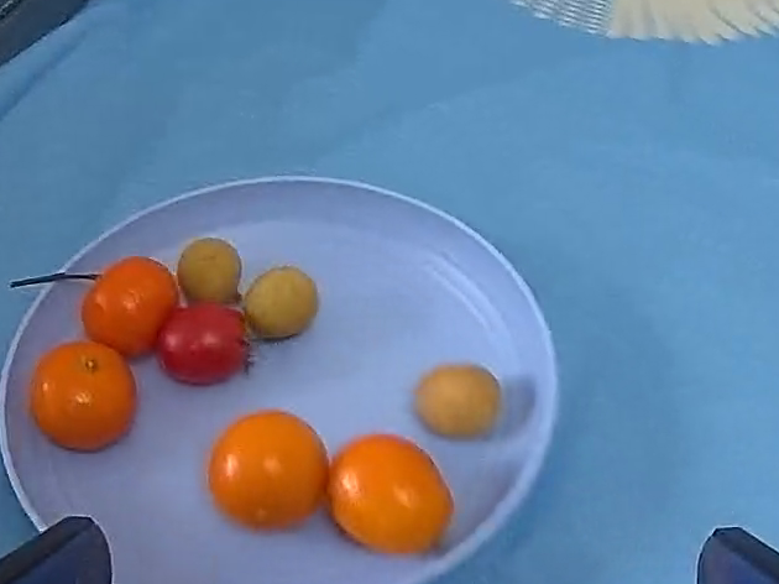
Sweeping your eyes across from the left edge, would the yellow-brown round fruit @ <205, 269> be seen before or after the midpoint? before
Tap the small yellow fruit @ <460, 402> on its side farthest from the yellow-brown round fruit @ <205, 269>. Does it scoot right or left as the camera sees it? left
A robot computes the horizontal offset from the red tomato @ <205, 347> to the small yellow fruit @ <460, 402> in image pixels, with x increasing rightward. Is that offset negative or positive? positive
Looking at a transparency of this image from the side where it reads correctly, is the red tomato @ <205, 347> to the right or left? left
